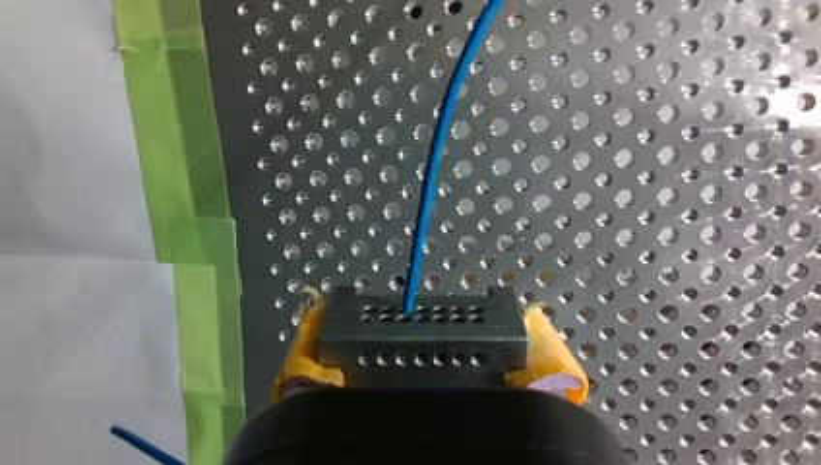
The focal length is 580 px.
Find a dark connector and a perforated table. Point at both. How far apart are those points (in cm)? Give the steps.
Dark connector: at (425, 334), depth ≈ 12.2 cm
Perforated table: at (630, 194), depth ≈ 29.5 cm
Offset in the image plane ≈ 11.6 cm
Depth offset = 29.5 − 12.2 = 17.3 cm
Distance = √(offset in the image plane² + depth offset²) = √(11.6² + 17.3²) = 20.8 cm
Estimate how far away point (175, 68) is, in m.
0.321
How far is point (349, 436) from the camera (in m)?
0.082
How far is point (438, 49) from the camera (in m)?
0.295
